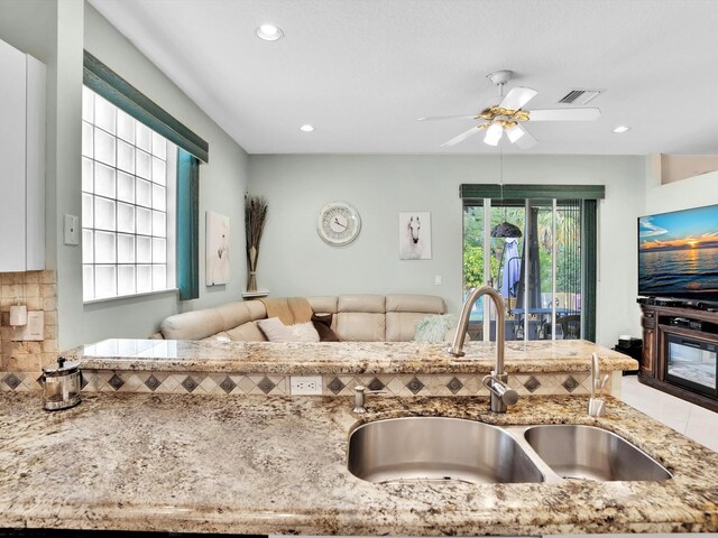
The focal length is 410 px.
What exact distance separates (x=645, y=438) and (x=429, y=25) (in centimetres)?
216

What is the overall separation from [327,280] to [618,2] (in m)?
3.75

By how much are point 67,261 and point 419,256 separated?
3897 mm

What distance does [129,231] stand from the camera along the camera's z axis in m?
2.66

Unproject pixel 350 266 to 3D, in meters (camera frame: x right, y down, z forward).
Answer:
(-0.10, -0.03, 5.05)

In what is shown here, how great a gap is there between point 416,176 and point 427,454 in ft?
13.9

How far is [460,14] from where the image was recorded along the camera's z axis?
213cm

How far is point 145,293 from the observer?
266 cm

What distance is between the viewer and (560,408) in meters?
1.25

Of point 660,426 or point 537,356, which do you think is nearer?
point 660,426

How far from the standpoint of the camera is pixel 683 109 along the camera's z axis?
11.2 feet

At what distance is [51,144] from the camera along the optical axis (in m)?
1.52

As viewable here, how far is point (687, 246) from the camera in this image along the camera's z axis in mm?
4199

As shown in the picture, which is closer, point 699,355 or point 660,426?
point 660,426

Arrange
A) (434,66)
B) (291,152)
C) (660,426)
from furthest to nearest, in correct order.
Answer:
(291,152) > (434,66) > (660,426)

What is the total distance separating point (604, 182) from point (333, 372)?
5077 mm

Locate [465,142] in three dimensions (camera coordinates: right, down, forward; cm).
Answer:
(116, -138, 448)

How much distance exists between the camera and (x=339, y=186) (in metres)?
5.04

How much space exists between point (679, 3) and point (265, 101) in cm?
266

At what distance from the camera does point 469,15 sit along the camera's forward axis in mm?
2141

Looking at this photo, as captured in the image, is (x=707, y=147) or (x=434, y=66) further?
(x=707, y=147)

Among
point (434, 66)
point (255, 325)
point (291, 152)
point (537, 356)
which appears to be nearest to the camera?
point (537, 356)

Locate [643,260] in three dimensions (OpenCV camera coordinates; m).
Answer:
(3.24, -0.10, 4.67)
